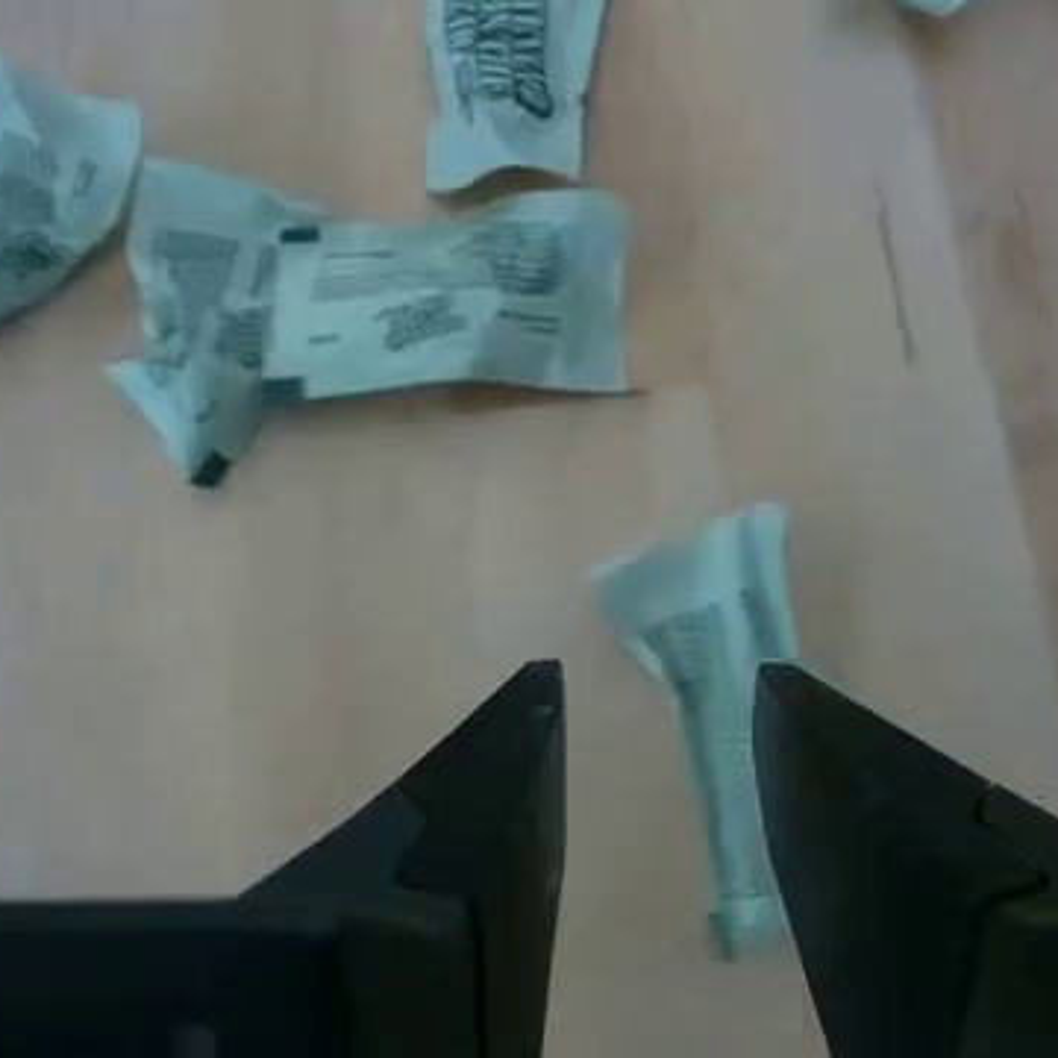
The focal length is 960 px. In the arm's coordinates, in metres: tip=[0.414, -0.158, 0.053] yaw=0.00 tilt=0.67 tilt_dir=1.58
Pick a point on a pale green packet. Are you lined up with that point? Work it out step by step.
Pale green packet: at (10, 218)
Going straight down, the gripper lands at: (645, 739)
Gap right in the image ≈ -0.108 m
Gap up in the image ≈ 0.086 m
Image right, in the arm's axes = (cos(yaw), sin(yaw)) = (cos(0.00), sin(0.00)) = (1.000, 0.000)
Image up, in the arm's axes = (-sin(yaw), cos(yaw)) = (0.000, 1.000)
Move = gap right × image right + gap up × image up = -0.108 × (1.000, 0.000) + 0.086 × (0.000, 1.000) = (-0.108, 0.086) m
Goal = tip + move = (0.414, -0.158) + (-0.108, 0.086) = (0.306, -0.072) m
Length of the move = √((-0.108)² + 0.086²) = 0.138 m
Lined up (within 0.02 m)? 0.138 ≥ 0.02, so no
